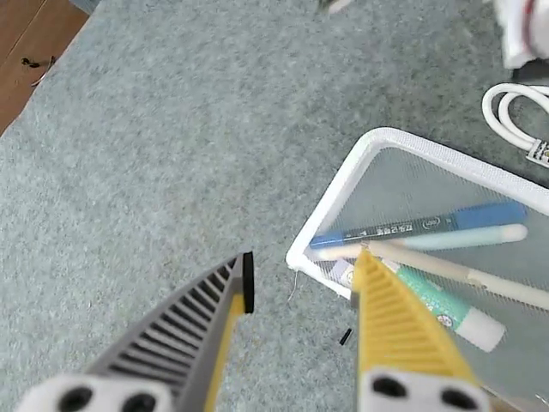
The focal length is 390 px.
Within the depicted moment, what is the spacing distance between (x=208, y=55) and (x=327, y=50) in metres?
0.115

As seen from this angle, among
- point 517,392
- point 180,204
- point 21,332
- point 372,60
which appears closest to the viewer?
point 517,392

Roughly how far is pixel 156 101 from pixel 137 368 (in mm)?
339

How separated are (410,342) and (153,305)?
29.2 centimetres

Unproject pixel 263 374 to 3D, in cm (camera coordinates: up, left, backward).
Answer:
(-13.1, 0.1, -29.6)

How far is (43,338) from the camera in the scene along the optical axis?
0.383m

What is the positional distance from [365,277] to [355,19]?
0.888 ft

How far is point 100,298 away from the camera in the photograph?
366 mm

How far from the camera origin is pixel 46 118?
43.4 centimetres

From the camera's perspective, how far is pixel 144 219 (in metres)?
0.364

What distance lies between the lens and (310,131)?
31.7 cm

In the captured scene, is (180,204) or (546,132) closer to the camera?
(546,132)

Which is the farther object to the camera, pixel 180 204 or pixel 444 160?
pixel 180 204

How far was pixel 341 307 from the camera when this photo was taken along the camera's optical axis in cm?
28.4

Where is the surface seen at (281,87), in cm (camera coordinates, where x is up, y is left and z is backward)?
(9.8, -1.5, -33.6)

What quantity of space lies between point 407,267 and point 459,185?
6.6 centimetres

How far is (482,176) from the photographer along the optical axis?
0.850ft

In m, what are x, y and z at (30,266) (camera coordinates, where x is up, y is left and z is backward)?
(-0.068, 0.243, -0.406)

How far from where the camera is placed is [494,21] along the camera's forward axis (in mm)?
281

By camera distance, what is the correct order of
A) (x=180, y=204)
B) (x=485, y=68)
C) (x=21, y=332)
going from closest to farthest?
(x=485, y=68) < (x=180, y=204) < (x=21, y=332)

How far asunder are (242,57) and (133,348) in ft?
1.032

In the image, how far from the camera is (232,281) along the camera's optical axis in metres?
0.116
